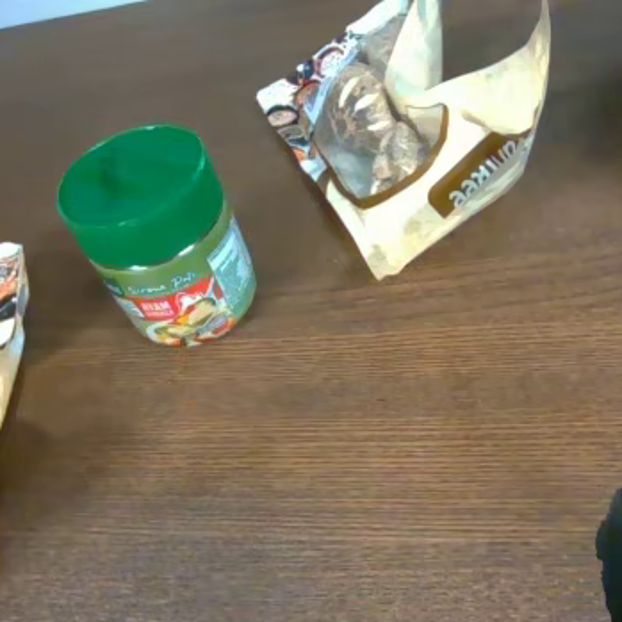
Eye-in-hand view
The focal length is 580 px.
To turn away from the green-lidded jar, should the wrist camera pan right or left? -> Right.
Suppose a fan blew on the green-lidded jar from the side that faces the centre of the picture. Which way would it get pushed, right or left? -> Left.
